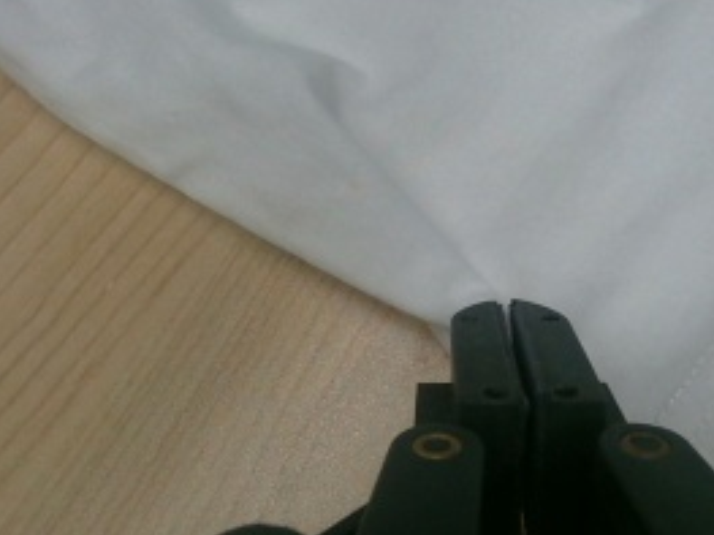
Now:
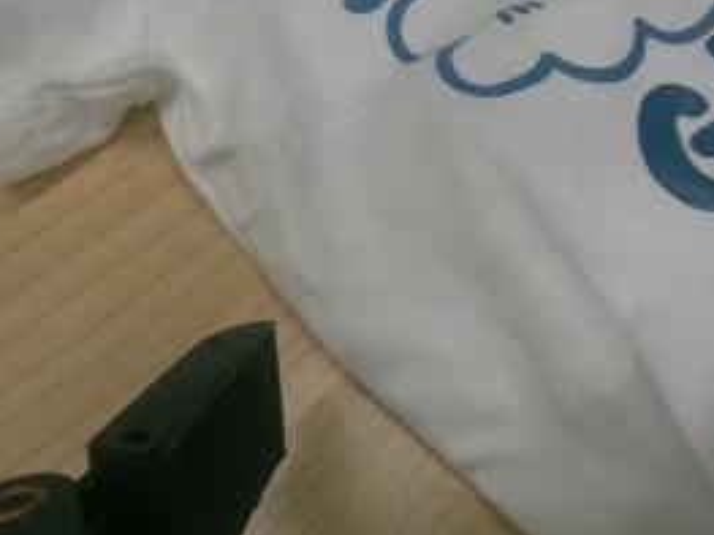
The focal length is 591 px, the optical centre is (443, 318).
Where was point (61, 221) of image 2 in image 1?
out of view
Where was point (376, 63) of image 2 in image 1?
out of view
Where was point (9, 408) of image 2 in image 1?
out of view
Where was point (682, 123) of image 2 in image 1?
out of view
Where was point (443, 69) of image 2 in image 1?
out of view
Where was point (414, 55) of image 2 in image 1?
out of view
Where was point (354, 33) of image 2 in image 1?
out of view
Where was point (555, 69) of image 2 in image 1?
out of view
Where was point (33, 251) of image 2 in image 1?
out of view
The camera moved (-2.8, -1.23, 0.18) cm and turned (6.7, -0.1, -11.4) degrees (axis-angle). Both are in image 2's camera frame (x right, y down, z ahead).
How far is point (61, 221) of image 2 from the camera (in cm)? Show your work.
Same point in image 1: out of view, so can't triangulate
Estimated depth ≈ 13.5 cm
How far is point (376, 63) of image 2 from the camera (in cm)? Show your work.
Same point in image 1: out of view, so can't triangulate
Estimated depth ≈ 15.3 cm
